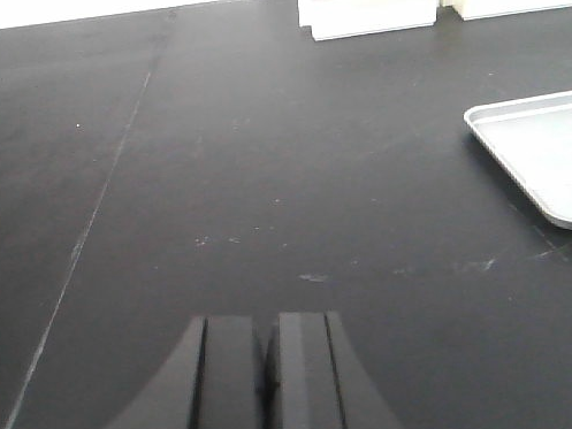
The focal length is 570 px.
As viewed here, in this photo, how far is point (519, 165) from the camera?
1.237 feet

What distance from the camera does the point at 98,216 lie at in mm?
389

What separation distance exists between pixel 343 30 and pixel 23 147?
13.43 inches

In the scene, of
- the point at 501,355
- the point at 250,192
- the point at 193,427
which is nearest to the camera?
the point at 193,427

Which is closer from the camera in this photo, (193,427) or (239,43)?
(193,427)

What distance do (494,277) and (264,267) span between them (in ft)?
0.406

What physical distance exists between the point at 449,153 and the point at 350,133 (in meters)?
0.078

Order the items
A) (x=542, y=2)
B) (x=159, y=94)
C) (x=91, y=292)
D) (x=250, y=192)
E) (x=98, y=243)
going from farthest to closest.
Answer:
(x=542, y=2) → (x=159, y=94) → (x=250, y=192) → (x=98, y=243) → (x=91, y=292)

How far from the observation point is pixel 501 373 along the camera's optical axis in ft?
0.841

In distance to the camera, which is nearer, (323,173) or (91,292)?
(91,292)

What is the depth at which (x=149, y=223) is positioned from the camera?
376mm

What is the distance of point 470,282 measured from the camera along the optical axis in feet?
0.990

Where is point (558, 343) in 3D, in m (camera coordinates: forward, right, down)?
(0.266, 0.124, 0.059)

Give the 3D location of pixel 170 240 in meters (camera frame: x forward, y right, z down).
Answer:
(0.358, -0.073, 0.017)

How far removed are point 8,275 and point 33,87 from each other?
322mm

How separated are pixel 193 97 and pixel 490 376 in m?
0.378

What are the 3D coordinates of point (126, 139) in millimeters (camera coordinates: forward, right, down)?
(479, -136, -64)

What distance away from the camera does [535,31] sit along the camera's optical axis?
0.559 m

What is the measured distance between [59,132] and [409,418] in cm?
39.9

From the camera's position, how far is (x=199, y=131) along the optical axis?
18.72 inches

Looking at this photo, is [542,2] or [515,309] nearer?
[515,309]

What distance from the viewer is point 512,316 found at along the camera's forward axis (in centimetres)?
28.0

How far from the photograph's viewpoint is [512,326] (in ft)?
0.907
